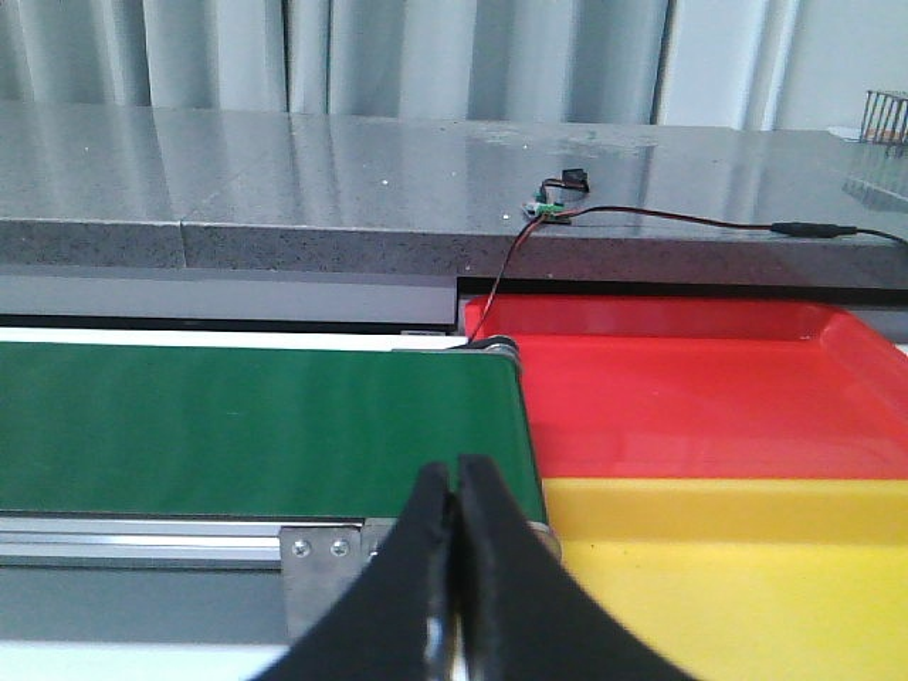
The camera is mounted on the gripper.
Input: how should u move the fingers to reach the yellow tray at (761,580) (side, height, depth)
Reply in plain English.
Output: 6 inches to the right, 7 inches down and 7 inches forward in the gripper frame.
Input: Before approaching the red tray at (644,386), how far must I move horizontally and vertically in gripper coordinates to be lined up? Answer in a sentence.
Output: The in-plane displacement from the gripper axis to the red tray at (644,386) amounts to 6 inches to the right and 6 inches down.
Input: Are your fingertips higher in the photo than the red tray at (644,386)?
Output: No.
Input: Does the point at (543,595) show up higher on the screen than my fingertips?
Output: No.
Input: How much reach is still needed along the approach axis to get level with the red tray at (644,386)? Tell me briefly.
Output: 15 inches.
